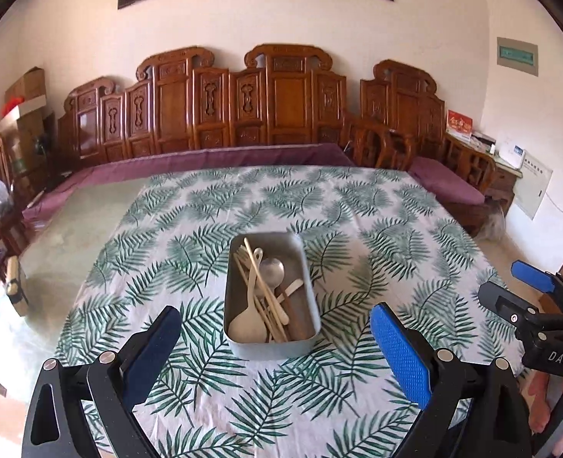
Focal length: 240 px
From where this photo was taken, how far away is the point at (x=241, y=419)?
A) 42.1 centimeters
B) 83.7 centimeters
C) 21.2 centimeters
C
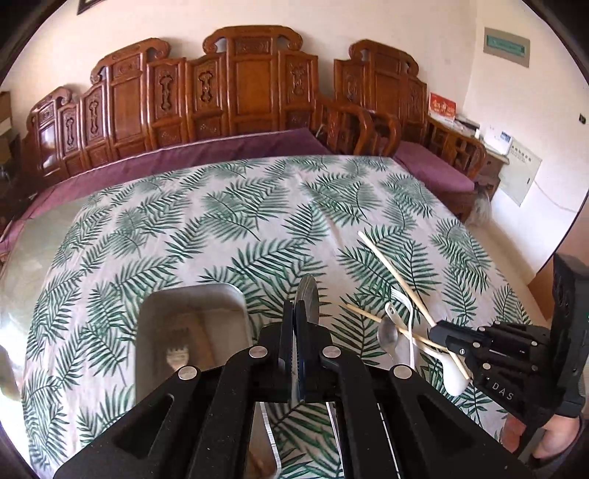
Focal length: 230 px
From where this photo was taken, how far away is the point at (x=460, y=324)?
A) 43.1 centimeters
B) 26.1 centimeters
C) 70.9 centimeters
B
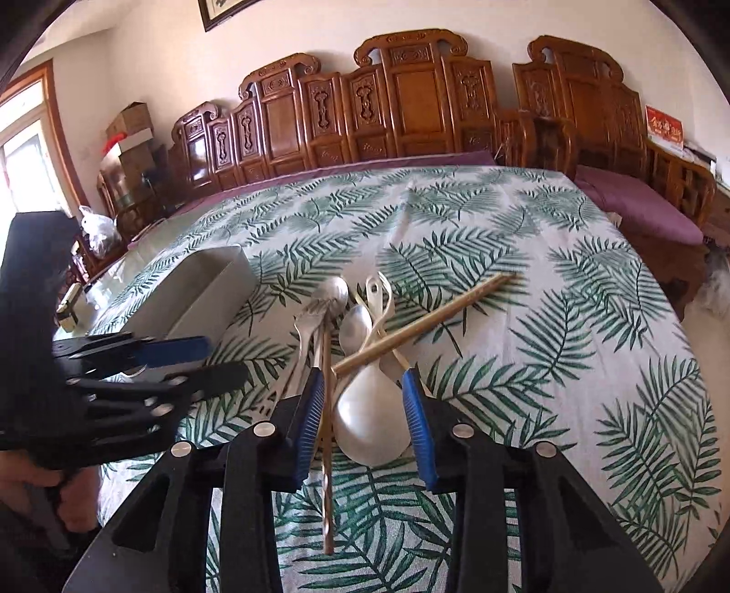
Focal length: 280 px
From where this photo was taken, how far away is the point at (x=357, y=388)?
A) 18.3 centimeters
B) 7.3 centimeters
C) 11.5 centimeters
A
